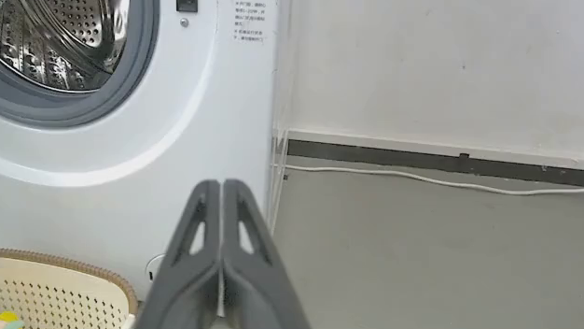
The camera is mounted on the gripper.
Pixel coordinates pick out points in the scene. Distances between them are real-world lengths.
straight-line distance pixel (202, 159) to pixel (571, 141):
34 in.
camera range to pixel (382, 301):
31 in.
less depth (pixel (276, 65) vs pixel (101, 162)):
Pixel (276, 65).
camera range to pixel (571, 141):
42 in.
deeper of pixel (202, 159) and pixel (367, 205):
Pixel (367, 205).
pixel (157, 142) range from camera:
21 in.
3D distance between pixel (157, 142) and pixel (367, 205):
22 in.
